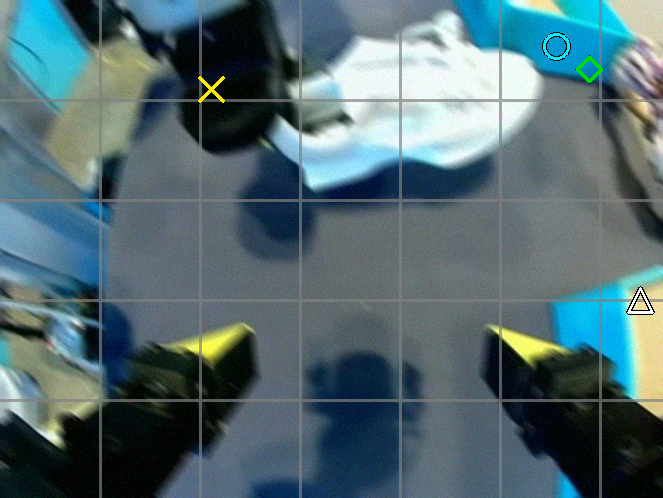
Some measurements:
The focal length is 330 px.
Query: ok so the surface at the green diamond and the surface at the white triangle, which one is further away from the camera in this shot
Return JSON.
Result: {"estimate": "surface at the green diamond"}
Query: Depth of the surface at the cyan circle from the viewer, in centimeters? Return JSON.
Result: {"estimate_cm": 37.2}
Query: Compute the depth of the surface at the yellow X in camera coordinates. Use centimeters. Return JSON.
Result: {"estimate_cm": 19.3}
